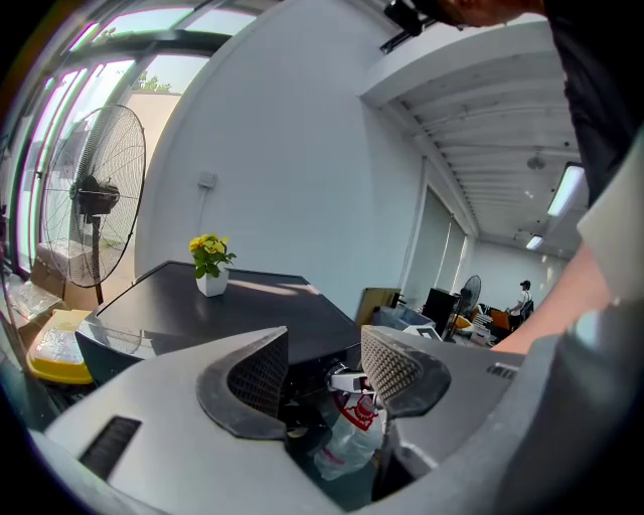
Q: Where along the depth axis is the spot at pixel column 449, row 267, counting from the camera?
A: 3.06 m
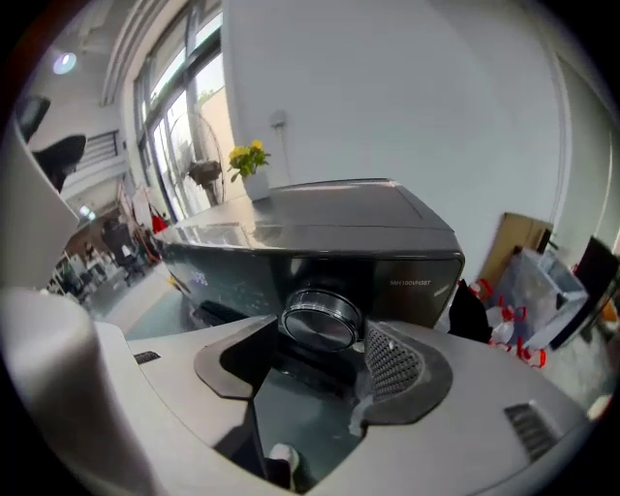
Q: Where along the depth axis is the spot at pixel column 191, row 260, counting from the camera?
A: 0.15 m
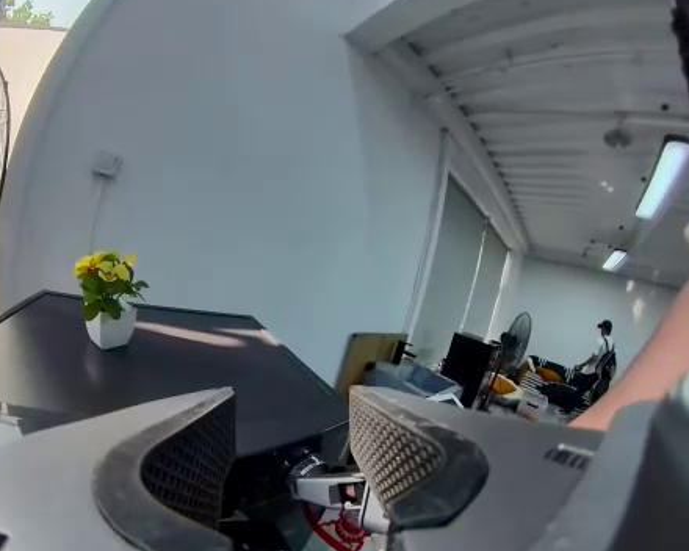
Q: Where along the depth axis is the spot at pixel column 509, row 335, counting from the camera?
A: 2.78 m
